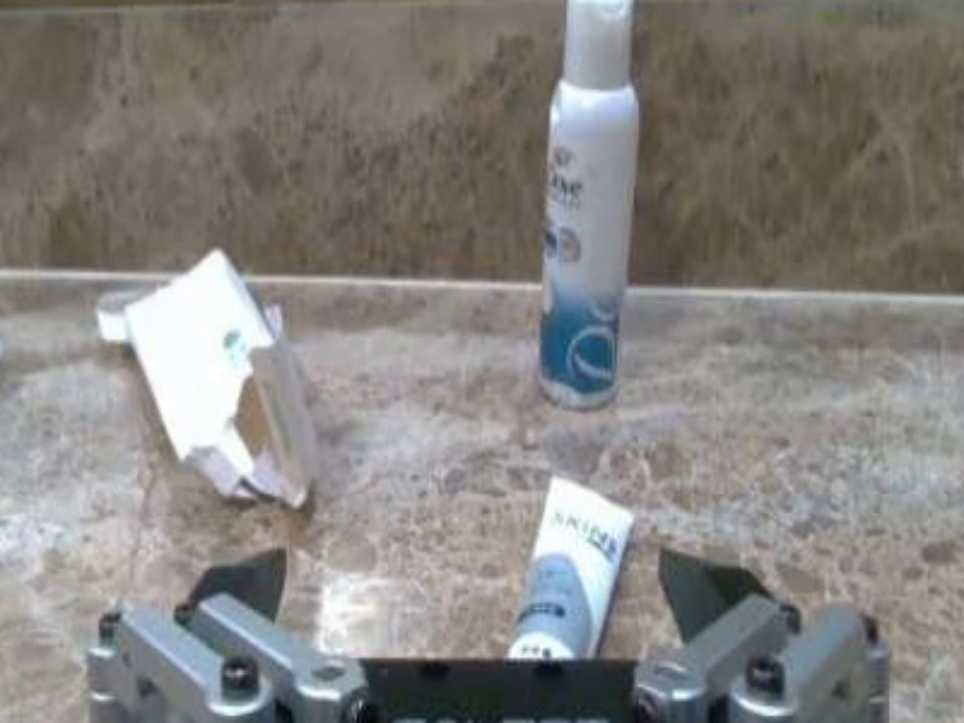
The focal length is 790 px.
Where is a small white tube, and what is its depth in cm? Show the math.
Position in the image: (577, 567)
Edges: (530, 566), (614, 587)
Size in the image = sqrt((614 - 530)^2 + (587 - 566)^2) = 87 px
True size ≈ 3.0 cm
Depth = focal length * true size / size in the image = 790 * 3.0 / 87 = 27.2 cm
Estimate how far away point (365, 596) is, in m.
0.28
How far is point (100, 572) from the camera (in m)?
0.30
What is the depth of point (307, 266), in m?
0.47
